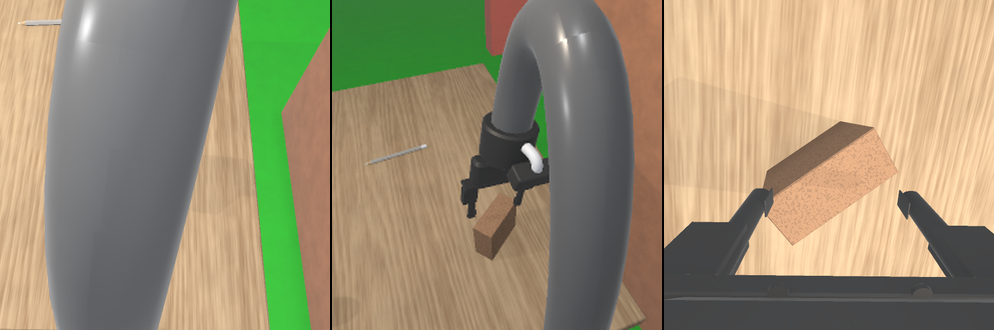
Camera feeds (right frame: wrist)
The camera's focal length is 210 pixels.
how much behind the point at x=742, y=167 is the point at x=973, y=144
(in m) Reply in plain English. Answer: Behind the point at x=742, y=167, at a greater camera distance, sits the point at x=973, y=144, by 0.046 m.
how much behind the box near x=826, y=178 is the point at x=746, y=102
(in m) Reply in plain English. Answer: Behind the box near x=826, y=178, at a greater camera distance, sits the point at x=746, y=102, by 0.052 m.
how much behind the point at x=824, y=168 is the point at x=684, y=60
(in m) Reply in plain English. Answer: Behind the point at x=824, y=168, at a greater camera distance, sits the point at x=684, y=60, by 0.038 m.
How far off is the point at x=802, y=169 from whoever took this picture? (in m) Reply in plain English. Answer: Measured from the camera, the point at x=802, y=169 is 0.133 m away.
